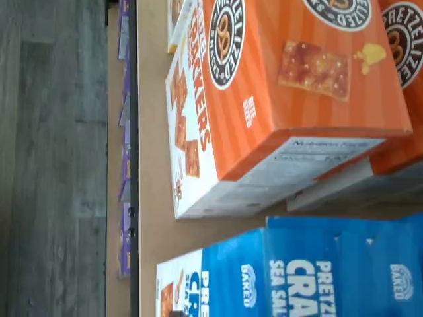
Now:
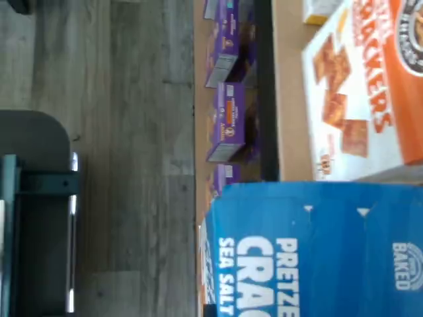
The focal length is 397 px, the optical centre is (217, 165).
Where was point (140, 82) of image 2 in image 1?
[50, 120]
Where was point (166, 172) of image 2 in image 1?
[77, 215]
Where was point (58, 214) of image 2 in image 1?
out of view
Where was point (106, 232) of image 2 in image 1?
[4, 282]
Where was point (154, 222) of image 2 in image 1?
[61, 269]
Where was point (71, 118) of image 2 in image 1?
out of view
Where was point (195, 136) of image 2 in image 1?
[107, 175]
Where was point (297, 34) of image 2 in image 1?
[160, 63]
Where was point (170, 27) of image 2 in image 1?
[84, 67]
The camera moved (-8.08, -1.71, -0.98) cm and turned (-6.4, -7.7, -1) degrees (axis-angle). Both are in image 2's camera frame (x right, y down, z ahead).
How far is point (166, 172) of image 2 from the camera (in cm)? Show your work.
In image 1: (77, 215)
Lens distortion: small
Without the rotation = (77, 215) rotated by (6.4, 7.7, 1) degrees = (135, 167)
Disparity in x = 135 - 166 = -31 px
Pixels from centre = 135 - 217 = -82 px
Depth = (focal length * move right - pixels from centre * move ahead) / disparity = (397 * (-8.08) - (-82) * (-0.98)) / (-31) = (-3207.76 - 80.36) / (-31) = -3288.12 / (-31) = 106.1 cm
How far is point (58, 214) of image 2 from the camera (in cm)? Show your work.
In image 1: out of view, so can't triangulate
Depth by eye ~ 69.2 cm
